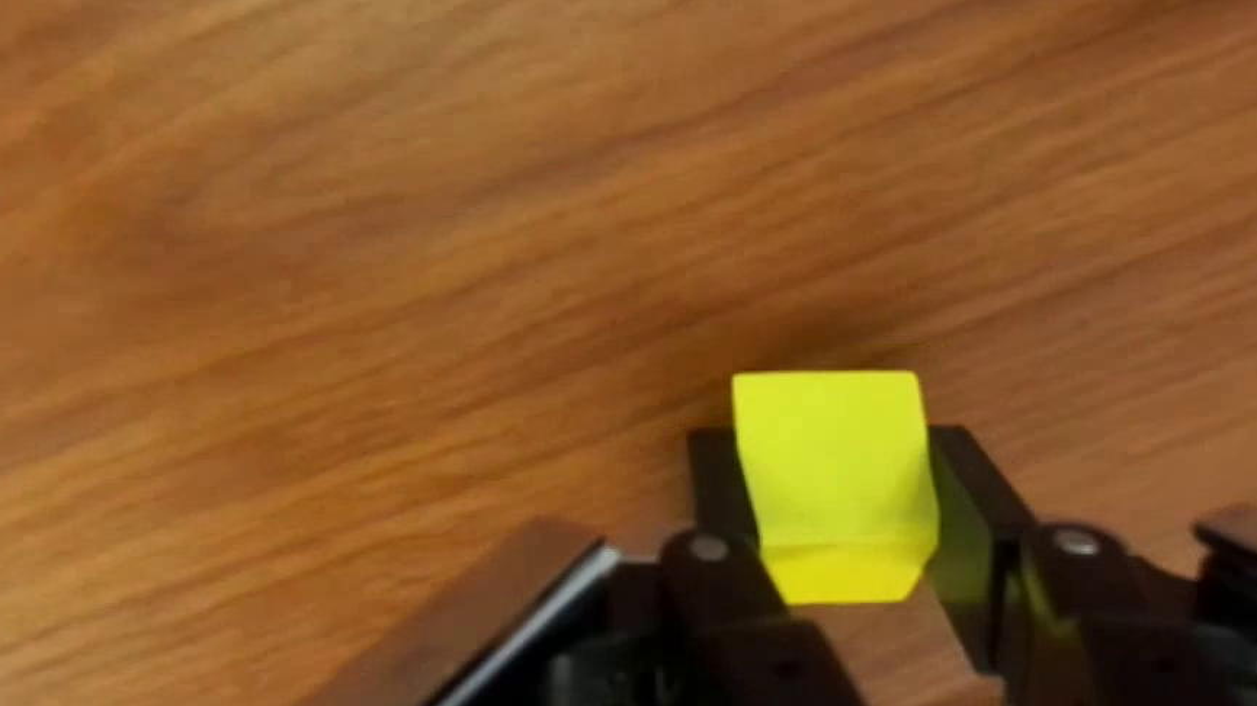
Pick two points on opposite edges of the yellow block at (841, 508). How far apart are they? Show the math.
Real size: about 3.6 cm
Endpoints: (824, 370), (853, 605)
Size in the image = sqrt((853 - 824)^2 + (605 - 370)^2) = 237 px
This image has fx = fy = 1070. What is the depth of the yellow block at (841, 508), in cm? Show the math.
Depth = focal length * real size / size in the image = 1070 * 3.6 / 237 = 16.3 cm
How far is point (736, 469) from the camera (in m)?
0.15
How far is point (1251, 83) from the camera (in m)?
0.17
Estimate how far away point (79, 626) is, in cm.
18.9
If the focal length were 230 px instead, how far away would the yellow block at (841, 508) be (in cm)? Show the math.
Depth = focal length * real size / size in the image = 230 * 3.6 / 237 = 3.5 cm
